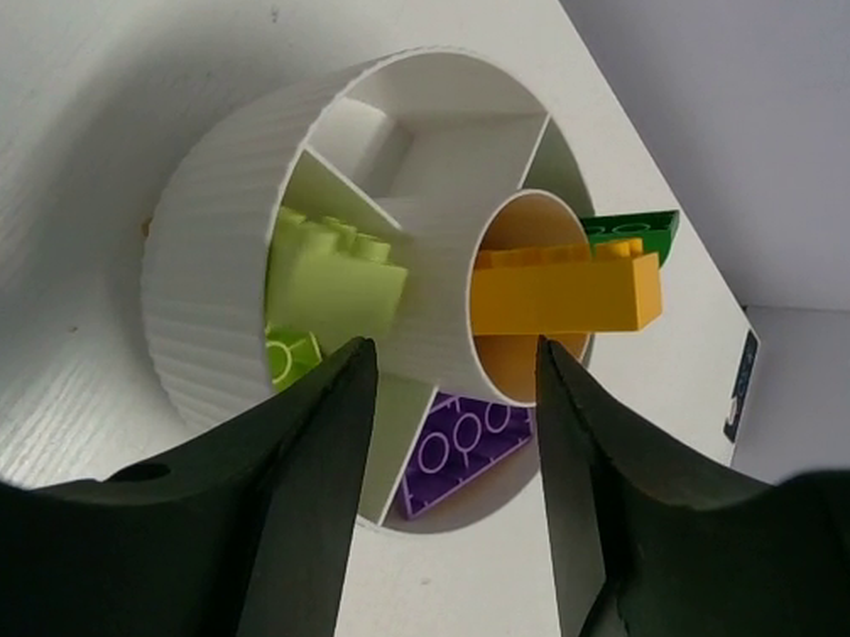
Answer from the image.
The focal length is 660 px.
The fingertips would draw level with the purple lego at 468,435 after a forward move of 2.1 centimeters.
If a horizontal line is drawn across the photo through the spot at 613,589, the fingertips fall above it.
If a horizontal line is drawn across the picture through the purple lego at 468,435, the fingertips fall above it.
